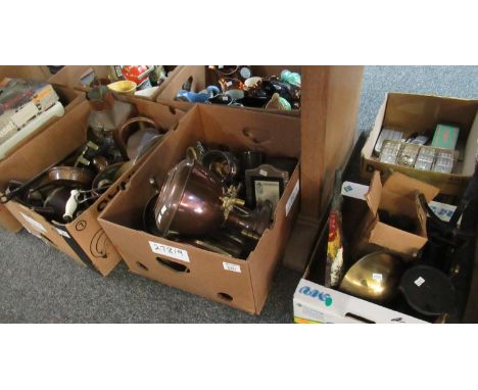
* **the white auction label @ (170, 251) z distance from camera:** 132.8 cm
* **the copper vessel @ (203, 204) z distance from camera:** 129.4 cm
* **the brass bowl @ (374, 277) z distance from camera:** 135.3 cm
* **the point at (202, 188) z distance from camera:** 129.8 cm
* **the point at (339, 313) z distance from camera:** 127.9 cm
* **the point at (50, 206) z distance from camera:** 149.1 cm
